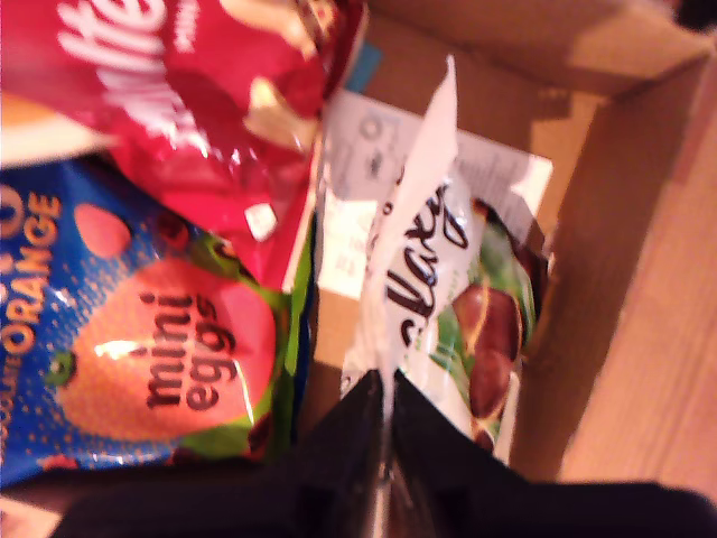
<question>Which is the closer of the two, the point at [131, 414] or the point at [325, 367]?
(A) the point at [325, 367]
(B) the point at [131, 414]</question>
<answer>B</answer>
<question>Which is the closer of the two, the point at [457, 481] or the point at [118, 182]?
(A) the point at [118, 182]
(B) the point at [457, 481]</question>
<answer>B</answer>
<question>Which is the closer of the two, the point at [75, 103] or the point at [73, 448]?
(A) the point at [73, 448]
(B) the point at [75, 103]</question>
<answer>B</answer>
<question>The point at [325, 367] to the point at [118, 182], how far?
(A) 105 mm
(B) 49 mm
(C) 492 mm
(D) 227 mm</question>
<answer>A</answer>
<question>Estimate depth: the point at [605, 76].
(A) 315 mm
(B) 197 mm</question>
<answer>B</answer>
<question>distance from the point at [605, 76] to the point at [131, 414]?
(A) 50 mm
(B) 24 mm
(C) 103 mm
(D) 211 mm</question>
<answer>D</answer>
